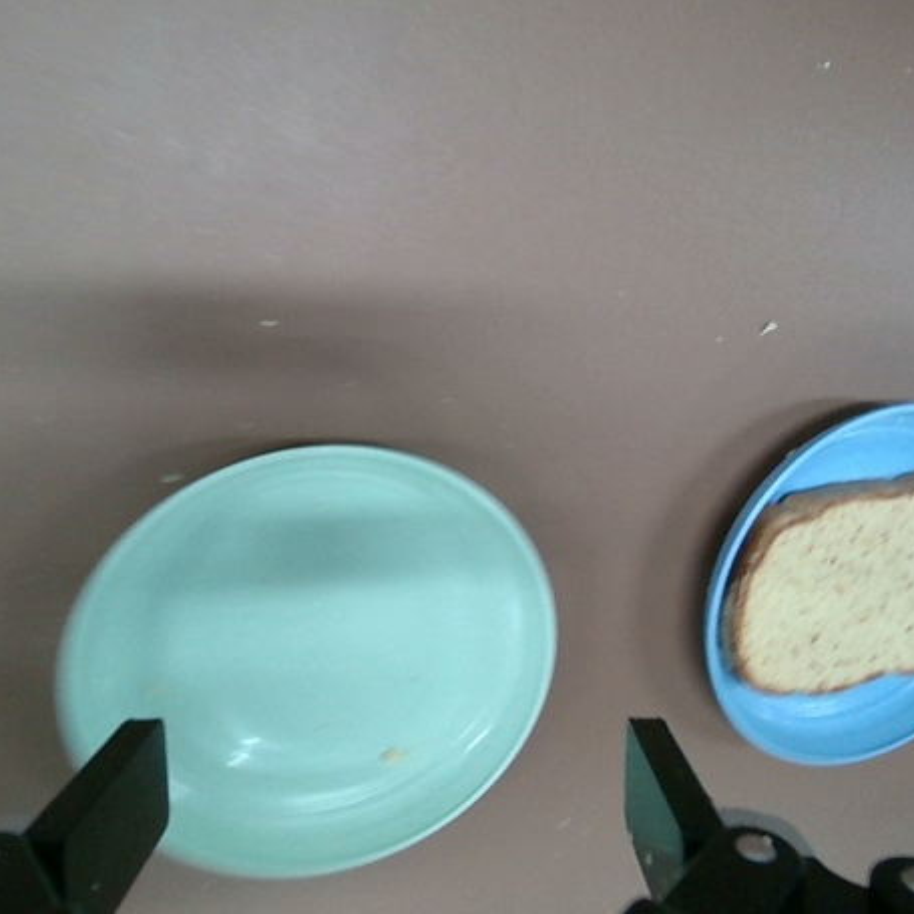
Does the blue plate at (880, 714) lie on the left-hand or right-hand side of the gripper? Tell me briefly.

right

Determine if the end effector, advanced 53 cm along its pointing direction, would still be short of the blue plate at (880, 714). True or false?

False.

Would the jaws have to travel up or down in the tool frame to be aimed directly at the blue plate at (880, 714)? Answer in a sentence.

The gripper should go down.

